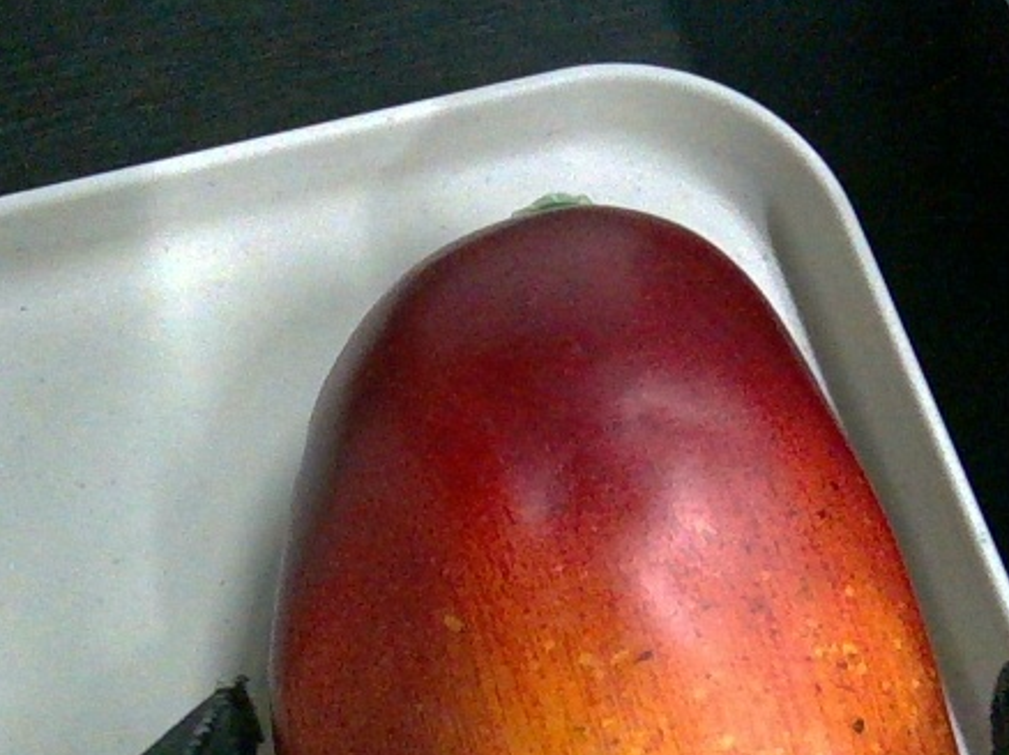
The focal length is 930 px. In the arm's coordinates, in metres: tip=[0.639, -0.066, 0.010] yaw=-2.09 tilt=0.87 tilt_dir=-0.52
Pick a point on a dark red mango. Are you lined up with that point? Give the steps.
Dark red mango: pixel (630, 677)
Where the gripper would land, going straight down: (616, 692)
Gap right in the image ≈ -0.001 m
Gap up in the image ≈ -0.003 m
Image right, in the arm's axes = (cos(yaw), sin(yaw)) = (cos(-2.09), sin(-2.09)) = (-0.496, -0.868)
Image up, in the arm's axes = (-sin(yaw), cos(yaw)) = (0.868, -0.496)
Move = gap right × image right + gap up × image up = -0.001 × (-0.496, -0.868) + (-0.003) × (0.868, -0.496) = (-0.002, 0.002) m
New position = tip + move = (0.639, -0.066) + (-0.002, 0.002) = (0.637, -0.064) m
Distance to move = √((-0.002)² + 0.002²) = 0.003 m
Lined up (within 0.02 m)? 0.003 < 0.02, so yes
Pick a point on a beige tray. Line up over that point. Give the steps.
Beige tray: pixel (10, 493)
Where the gripper would land, going straight down: (616, 692)
Gap right in the image ≈ -0.080 m
Gap up in the image ≈ 0.031 m
Image right, in the arm's axes = (cos(yaw), sin(yaw)) = (cos(-2.09), sin(-2.09)) = (-0.496, -0.868)
Image up, in the arm's axes = (-sin(yaw), cos(yaw)) = (0.868, -0.496)
Move = gap right × image right + gap up × image up = -0.080 × (-0.496, -0.868) + 0.031 × (0.868, -0.496) = (0.067, 0.054) m
New position = tip + move = (0.639, -0.066) + (0.067, 0.054) = (0.706, -0.012) m
Distance to move = √(0.067² + 0.054²) = 0.086 m
Lined up already (within 0.02 m)? 0.086 ≥ 0.02, so no
